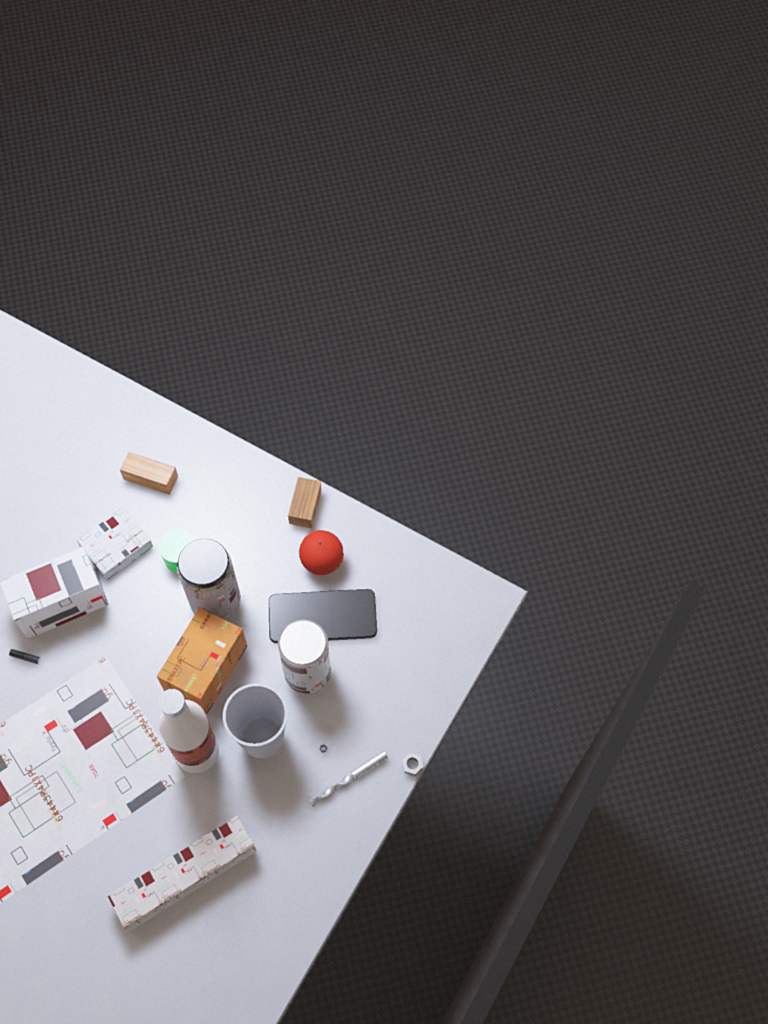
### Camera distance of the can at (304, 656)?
1.60 m

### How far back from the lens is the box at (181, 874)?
1.56 m

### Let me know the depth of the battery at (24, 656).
1.71 m

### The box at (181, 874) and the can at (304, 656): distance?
0.31 m

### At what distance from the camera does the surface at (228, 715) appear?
1.59 m

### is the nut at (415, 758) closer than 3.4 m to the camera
yes

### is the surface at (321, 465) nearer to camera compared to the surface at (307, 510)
no

